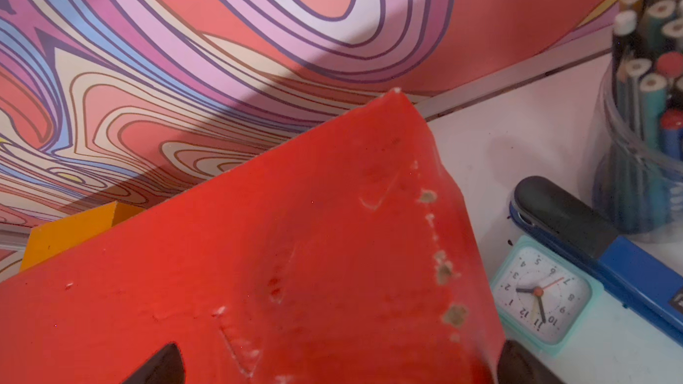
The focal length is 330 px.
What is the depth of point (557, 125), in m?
0.300
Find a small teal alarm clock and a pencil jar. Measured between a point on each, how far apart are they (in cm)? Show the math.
Small teal alarm clock: at (544, 292), depth ≈ 24.5 cm
Pencil jar: at (662, 198), depth ≈ 16.9 cm
Difference across the image ≈ 7.2 cm
Depth difference = 24.5 - 16.9 = 7.6 cm
Distance = √(difference across the image² + depth difference²) = √(7.2² + 7.6²) = 10.5 cm
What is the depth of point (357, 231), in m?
0.120
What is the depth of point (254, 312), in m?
0.132
